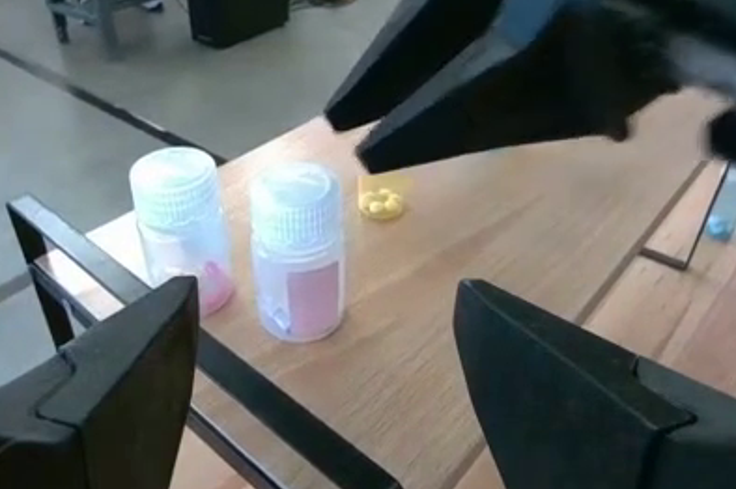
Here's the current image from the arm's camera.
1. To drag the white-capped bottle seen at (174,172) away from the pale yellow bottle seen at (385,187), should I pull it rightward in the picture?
no
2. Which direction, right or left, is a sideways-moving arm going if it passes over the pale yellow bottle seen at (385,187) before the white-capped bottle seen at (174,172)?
left
